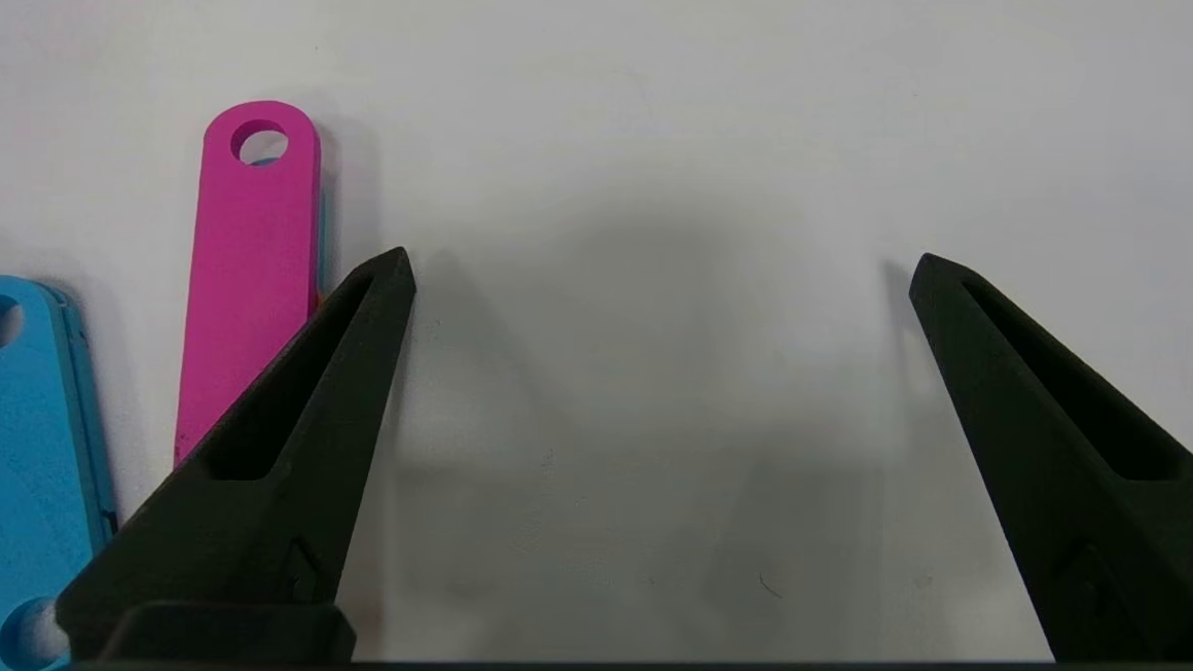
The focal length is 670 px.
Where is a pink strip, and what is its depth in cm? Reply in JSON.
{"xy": [257, 209], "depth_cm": 11.3}
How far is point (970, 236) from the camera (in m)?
0.131
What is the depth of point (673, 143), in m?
0.129
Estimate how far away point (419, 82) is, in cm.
12.6
